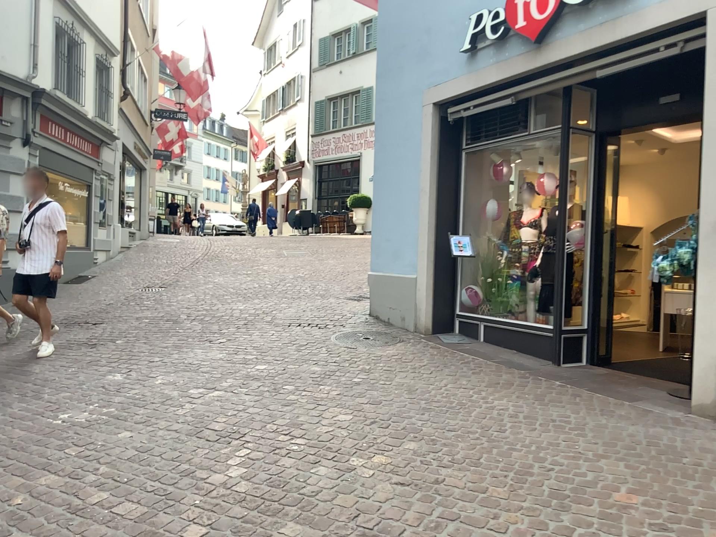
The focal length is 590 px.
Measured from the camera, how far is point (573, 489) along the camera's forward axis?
9.18 ft

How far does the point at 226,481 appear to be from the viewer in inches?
118

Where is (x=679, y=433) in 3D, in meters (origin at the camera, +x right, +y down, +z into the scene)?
(1.95, 0.98, 3.55)

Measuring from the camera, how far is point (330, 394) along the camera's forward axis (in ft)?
14.6

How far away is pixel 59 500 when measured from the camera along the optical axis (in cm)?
285

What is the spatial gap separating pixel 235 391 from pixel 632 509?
2883 millimetres

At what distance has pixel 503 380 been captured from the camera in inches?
191

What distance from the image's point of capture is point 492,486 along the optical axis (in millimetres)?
2850

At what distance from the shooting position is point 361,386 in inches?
183

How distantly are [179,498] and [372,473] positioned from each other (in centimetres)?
95

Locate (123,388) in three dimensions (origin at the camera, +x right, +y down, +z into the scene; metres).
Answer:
(-1.82, 0.96, 4.74)

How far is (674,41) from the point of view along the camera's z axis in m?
4.14

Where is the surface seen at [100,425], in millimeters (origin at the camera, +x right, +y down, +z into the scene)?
(-1652, 1027, 3908)

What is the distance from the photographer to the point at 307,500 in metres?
2.76
